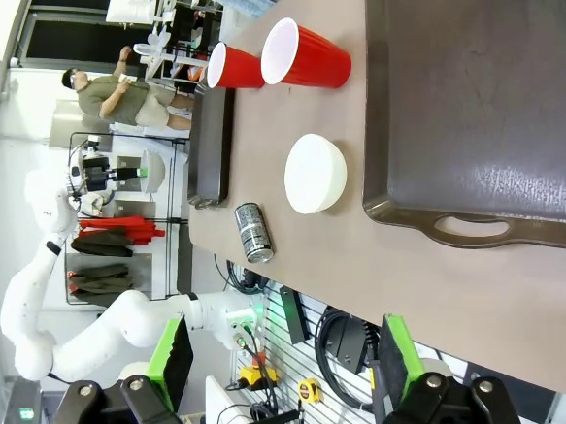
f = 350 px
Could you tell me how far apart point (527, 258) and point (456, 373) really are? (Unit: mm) 277 mm.
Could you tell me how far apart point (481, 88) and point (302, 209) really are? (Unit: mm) 285 mm.
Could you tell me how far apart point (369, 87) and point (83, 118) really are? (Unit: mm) 3411 mm.
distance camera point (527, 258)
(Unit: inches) 10.5 in.
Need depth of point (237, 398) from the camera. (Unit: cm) 112.5 cm.
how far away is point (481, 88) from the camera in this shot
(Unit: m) 0.304 m.
